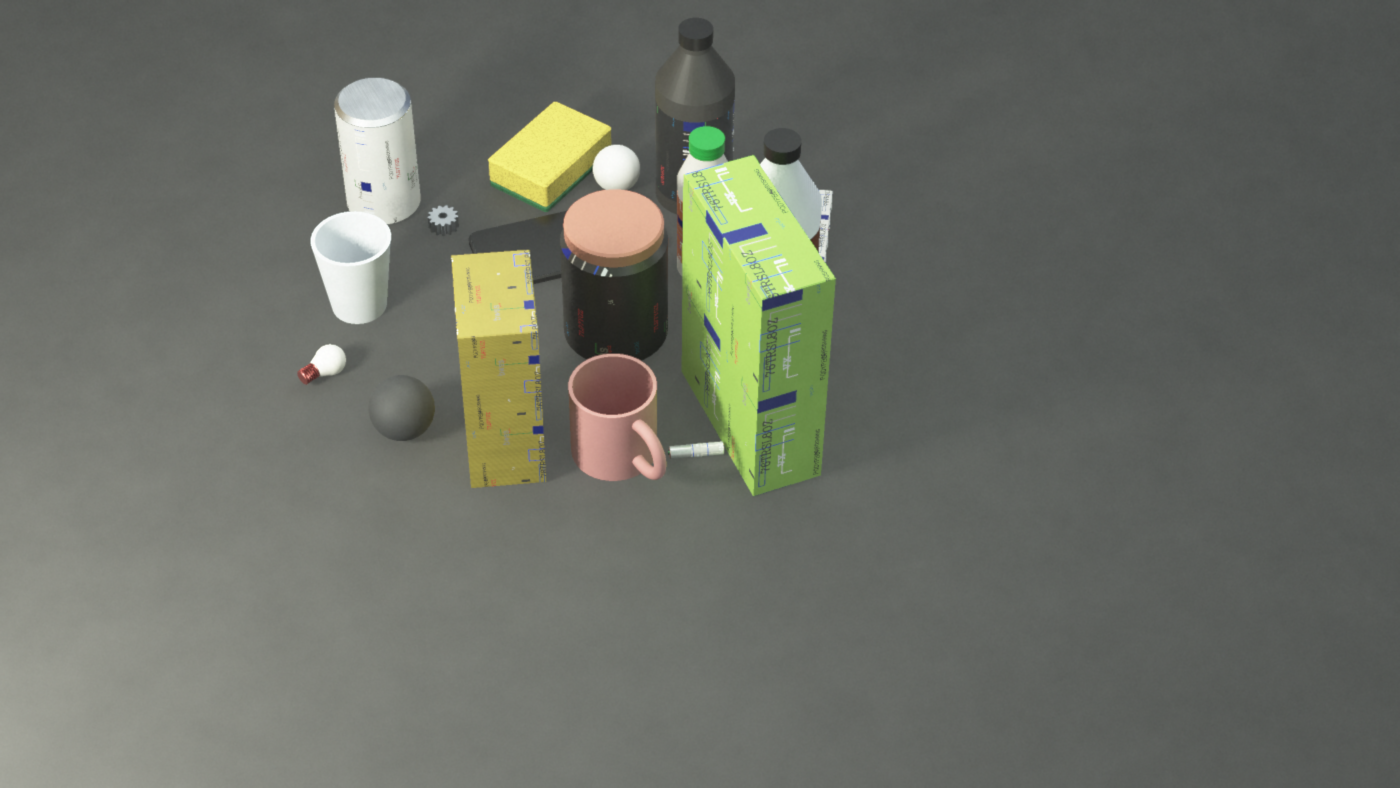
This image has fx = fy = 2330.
Q: Tell me the distance from the viewpoint to the ball at column 616, row 168. Measure in centimeters. Tell me briefly.
A: Estimated at 209 cm.
Q: Work out how far the bulb at column 323, row 364 is from the camera's viewpoint. Measure in centimeters. Tell me briefly.
A: Maybe 194 cm.
Q: How far off is the gear at column 443, row 220 from the spot at pixel column 745, row 64 in centimeters? Tell me briefly.
A: Somewhere around 36 cm.
Q: The spot at pixel column 1112, row 94 is it farther from camera than the mug at column 615, row 435? Write 1 for yes and 0 for no.
A: 1
Q: Tell me the distance from the camera to the gear at column 443, row 220. Measure in centimeters. Tell me briefly.
A: Somewhere near 207 cm.
Q: Report the depth value at the spot at pixel column 547, row 164. Measure in centimeters. Tell me briefly.
A: It's 210 cm away.
